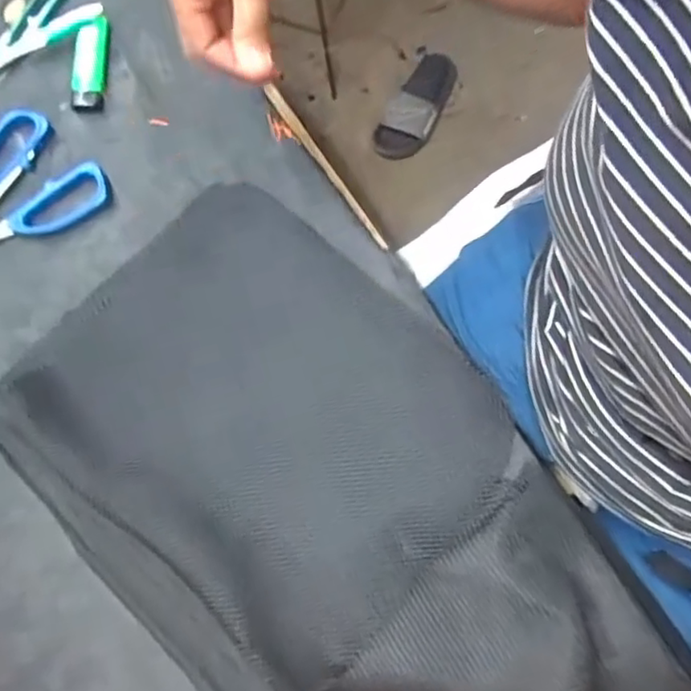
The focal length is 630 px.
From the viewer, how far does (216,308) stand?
0.444 metres

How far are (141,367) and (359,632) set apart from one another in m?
0.222

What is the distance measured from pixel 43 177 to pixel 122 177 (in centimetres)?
5.9

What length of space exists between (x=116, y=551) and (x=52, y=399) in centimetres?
10.7

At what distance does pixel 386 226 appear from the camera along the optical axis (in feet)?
4.723

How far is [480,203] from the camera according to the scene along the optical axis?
654 mm

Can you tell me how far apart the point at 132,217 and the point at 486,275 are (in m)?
0.279

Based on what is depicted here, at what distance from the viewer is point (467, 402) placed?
0.419 metres

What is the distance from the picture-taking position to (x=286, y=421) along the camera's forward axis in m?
0.419

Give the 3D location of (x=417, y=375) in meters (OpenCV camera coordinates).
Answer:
(0.049, 0.021, 0.427)

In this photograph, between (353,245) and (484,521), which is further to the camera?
(353,245)

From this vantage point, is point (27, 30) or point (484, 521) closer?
point (484, 521)

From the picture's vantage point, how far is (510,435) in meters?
0.410

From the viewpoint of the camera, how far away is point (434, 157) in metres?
1.421

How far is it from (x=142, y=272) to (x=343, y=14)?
1045 millimetres

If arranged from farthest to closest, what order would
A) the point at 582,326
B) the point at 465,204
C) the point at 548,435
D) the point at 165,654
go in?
the point at 465,204, the point at 548,435, the point at 165,654, the point at 582,326

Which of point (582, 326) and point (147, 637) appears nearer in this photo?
point (582, 326)

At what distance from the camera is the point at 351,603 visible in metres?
0.384

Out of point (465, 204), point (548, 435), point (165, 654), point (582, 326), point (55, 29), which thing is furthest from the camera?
point (465, 204)

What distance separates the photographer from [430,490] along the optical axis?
15.94 inches

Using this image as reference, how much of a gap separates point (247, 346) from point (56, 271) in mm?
153

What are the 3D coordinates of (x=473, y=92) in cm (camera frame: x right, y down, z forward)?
(28.7, -56.5, 140.1)

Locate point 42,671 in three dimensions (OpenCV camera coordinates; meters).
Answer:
(-0.192, 0.207, 0.397)
